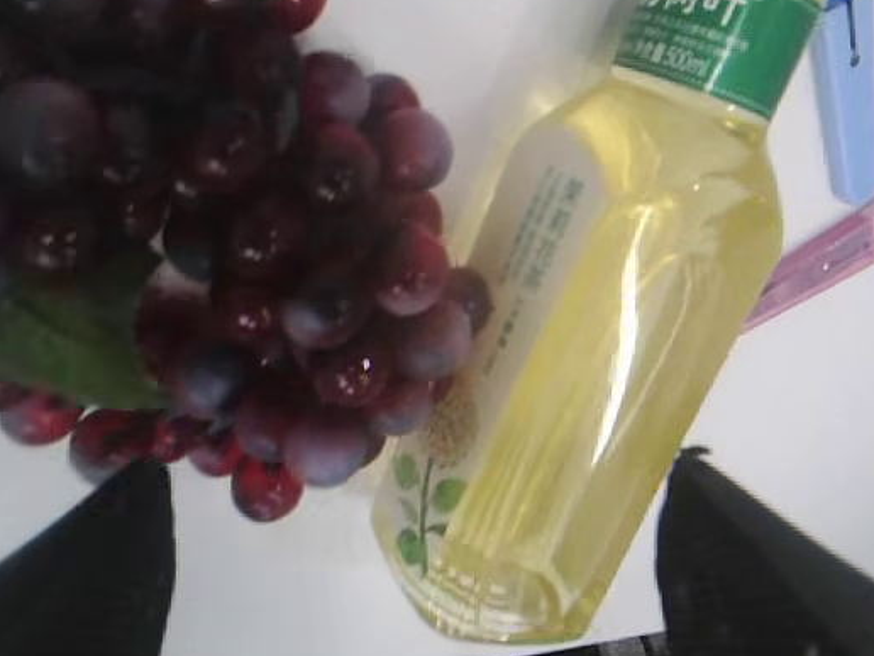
From the camera's view, which side of the bottle at [629, 246] faces away from the grape at [437, 339], right or left, so a sideways reach there won't hit the grape at [437, 339]? Answer: right
If a robot mixed up left and right and fetched what it thought was the left one of the bottle at [629, 246] and the grape at [437, 339] in this image, which would it bring, the bottle at [629, 246] or the grape at [437, 339]? Answer: the bottle
